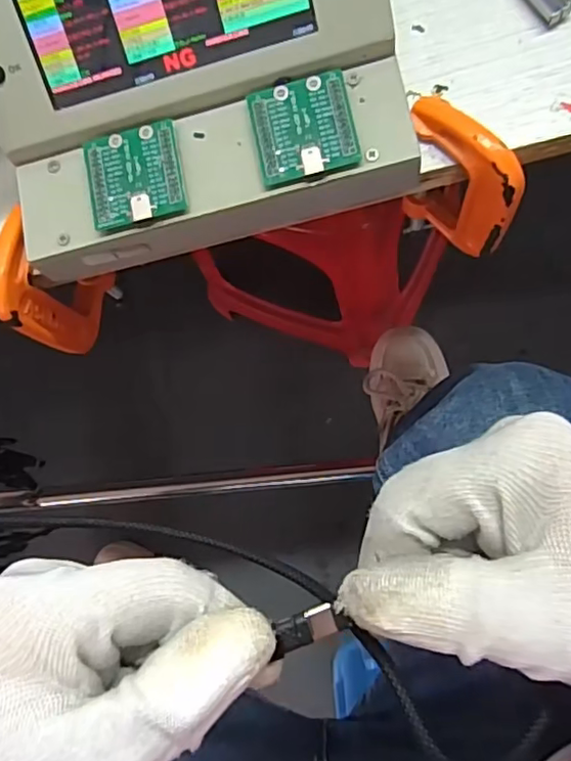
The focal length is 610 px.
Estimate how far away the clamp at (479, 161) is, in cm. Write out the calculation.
Edge pixels: (409, 112), (524, 190)
Physical size ~ 6.4 cm
Size in pixels = sqrt((524 - 409)**2 + (190 - 112)**2) = 139 px
Distance = focal length * physical size / size in pixels = 610 * 6.4 / 139 = 28.1 cm
